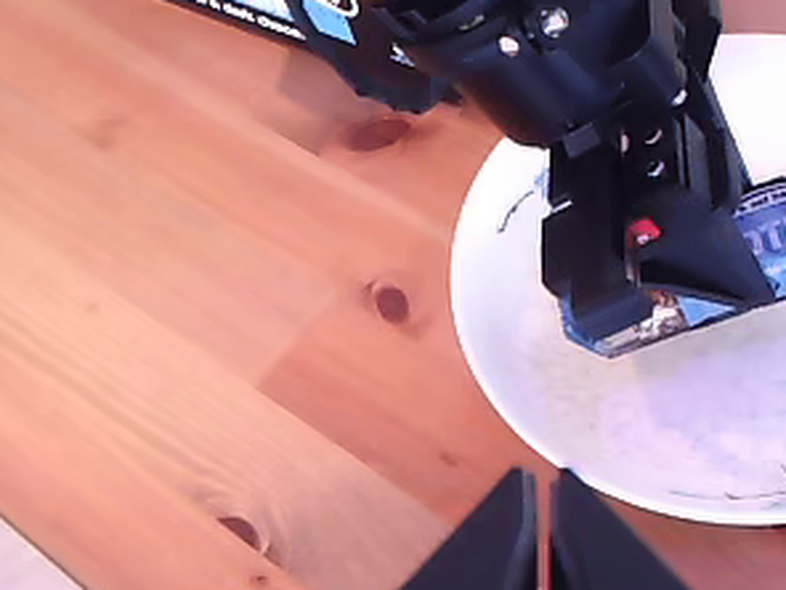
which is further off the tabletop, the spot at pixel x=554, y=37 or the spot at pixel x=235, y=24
It's the spot at pixel x=554, y=37.
